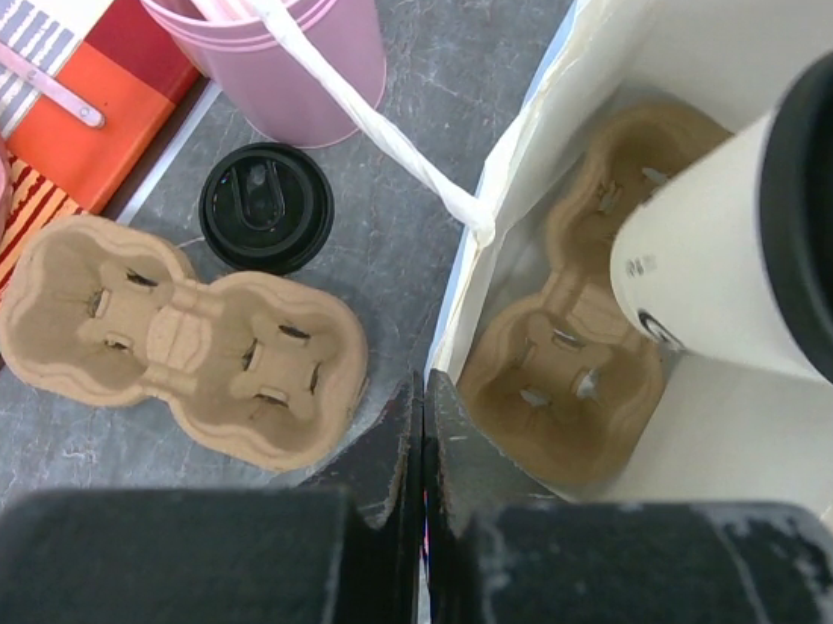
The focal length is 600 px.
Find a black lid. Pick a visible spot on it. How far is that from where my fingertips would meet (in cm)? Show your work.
Where the fingertips would meet: at (424, 384), depth ~ 14.9 cm
Black lid: at (265, 200), depth ~ 38.4 cm
Forward = object depth - fingertip depth = 38.4 - 14.9 = 23.5 cm
Right of the fingertips ~ -10.6 cm
Down from the fingertips ~ -8.9 cm
Total distance = sqrt(forward**2 + right**2 + down**2) = sqrt(23.5**2 + (-10.6)**2 + (-8.9)**2) = 27.3 cm
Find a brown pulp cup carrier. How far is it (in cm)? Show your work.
Position in the image: (256, 356)
Edge pixels: (12, 280), (356, 402)
Apparent span = sqrt((356 - 12)**2 + (402 - 280)**2) = 365 px
Real span ~ 21.5 cm
Depth = focal length * real span / apparent span = 600 * 21.5 / 365 = 35.3 cm
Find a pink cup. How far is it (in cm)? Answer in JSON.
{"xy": [282, 102], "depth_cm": 33.0}
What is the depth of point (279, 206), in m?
0.382
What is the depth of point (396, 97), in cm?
40.3
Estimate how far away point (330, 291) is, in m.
0.395
